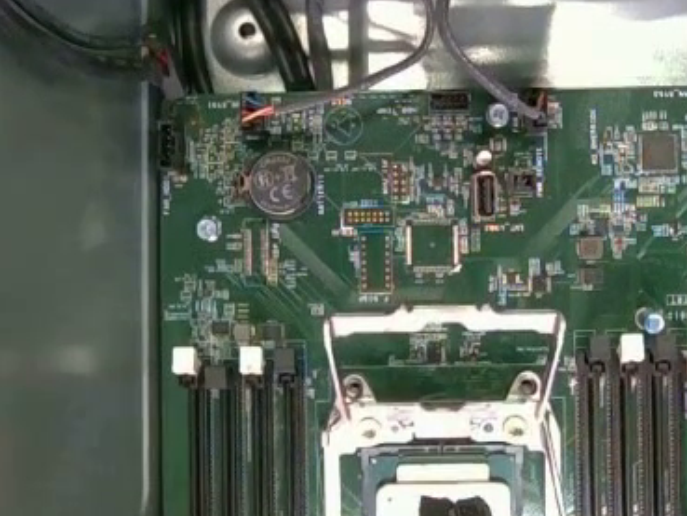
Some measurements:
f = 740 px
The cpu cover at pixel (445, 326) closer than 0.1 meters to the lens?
Nope
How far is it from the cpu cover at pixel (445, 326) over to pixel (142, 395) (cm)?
9.8 centimeters
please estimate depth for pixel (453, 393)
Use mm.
238 millimeters
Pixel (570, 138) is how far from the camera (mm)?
232 millimeters
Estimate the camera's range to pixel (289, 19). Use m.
0.252 meters
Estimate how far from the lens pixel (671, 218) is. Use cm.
22.9 centimeters
